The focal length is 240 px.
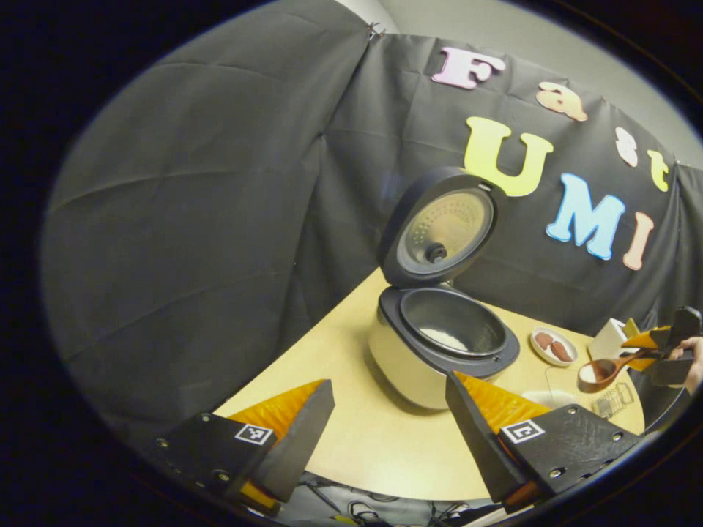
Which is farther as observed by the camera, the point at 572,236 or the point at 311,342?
the point at 572,236

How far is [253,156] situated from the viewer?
61.2cm

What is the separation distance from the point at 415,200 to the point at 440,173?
6.6 centimetres

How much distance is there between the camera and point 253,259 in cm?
77.8

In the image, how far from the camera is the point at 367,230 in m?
0.923

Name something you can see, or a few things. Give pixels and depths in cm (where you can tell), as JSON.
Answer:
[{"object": "rice cooker", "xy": [431, 344], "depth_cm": 30.8}, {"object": "wooden spoon", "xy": [596, 372]}]

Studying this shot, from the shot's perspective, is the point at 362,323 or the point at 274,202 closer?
the point at 362,323

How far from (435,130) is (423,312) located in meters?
0.753

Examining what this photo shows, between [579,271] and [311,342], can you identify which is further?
[579,271]

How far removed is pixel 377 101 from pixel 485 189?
28.91 inches

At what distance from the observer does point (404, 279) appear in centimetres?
43.9

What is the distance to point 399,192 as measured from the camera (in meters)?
0.836

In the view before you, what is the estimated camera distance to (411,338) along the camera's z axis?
1.089 feet

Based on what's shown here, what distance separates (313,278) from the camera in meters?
1.069

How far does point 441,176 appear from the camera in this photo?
31.5 cm

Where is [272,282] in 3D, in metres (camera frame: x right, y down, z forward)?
(-0.318, 0.080, 0.890)

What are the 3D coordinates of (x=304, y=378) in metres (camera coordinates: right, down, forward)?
(-0.101, 0.253, 0.406)

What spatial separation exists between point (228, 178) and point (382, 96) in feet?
2.255
